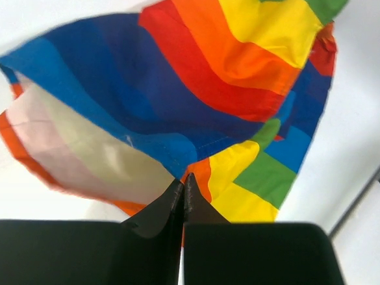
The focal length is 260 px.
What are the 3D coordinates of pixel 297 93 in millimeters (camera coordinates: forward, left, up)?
(451, -191, 87)

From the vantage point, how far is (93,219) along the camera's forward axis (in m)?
0.319

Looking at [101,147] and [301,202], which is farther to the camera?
[301,202]

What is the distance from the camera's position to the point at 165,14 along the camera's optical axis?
37.3 centimetres

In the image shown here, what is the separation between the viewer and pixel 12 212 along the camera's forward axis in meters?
0.291

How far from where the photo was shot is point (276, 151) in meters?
0.417

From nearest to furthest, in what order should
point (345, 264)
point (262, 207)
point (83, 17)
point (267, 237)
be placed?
point (267, 237)
point (83, 17)
point (262, 207)
point (345, 264)

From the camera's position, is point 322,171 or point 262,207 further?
point 322,171

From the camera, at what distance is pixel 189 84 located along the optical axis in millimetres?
367

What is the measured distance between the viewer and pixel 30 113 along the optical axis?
0.277 meters

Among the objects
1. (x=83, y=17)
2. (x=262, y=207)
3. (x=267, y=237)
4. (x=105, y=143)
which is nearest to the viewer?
(x=267, y=237)

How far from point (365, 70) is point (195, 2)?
40.2cm

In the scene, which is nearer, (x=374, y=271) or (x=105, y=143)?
(x=105, y=143)

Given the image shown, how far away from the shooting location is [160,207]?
0.094 meters

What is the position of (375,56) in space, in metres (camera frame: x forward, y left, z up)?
(0.557, -0.412, 0.191)

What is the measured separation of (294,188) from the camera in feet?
1.421

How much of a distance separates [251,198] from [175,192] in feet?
0.980

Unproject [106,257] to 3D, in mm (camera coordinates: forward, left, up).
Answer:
(31, 10, -14)

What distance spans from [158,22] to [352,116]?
414mm

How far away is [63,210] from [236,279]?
12.91 inches

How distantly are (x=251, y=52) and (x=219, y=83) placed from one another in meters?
0.065

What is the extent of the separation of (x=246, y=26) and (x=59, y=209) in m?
0.360

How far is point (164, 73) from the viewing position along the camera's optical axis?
35.6 centimetres
